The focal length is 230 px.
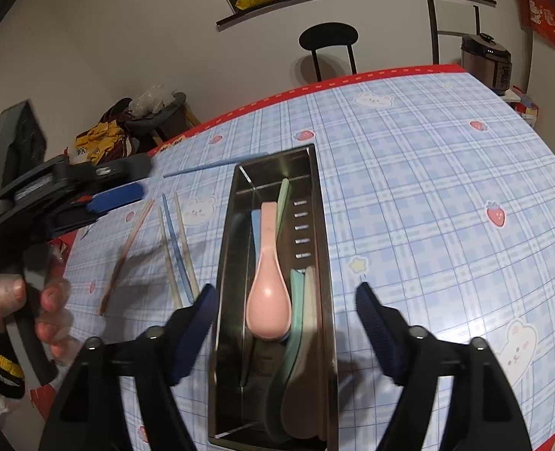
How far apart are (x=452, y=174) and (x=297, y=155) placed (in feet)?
0.596

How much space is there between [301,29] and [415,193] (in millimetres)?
1057

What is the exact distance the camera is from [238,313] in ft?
0.653

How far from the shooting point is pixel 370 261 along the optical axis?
195 mm

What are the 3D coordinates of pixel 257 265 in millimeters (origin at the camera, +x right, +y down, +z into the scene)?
(-18, 37, 210)

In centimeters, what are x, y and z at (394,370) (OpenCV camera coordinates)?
(4.1, 5.1, 6.3)

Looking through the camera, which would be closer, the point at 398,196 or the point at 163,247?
the point at 398,196

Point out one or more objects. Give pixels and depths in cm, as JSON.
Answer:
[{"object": "blue spoon", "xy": [254, 222], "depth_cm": 24.2}, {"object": "pink spoon", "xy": [268, 297], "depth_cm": 18.8}, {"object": "green spoon", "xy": [297, 313], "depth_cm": 17.3}, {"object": "checked tablecloth", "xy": [419, 199], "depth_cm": 20.6}, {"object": "long steel tray", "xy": [225, 275], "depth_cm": 19.8}]

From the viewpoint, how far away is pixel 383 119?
286 mm

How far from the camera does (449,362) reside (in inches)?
2.17

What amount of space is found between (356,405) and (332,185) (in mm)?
222

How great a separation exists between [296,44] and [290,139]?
0.912 meters

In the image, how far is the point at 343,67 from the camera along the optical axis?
0.949 metres

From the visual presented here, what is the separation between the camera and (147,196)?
15.85 inches

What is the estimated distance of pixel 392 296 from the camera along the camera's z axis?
171 mm

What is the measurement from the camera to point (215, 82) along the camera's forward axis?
1.011 metres

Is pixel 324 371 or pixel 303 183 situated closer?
pixel 324 371

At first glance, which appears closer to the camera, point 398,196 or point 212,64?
point 398,196
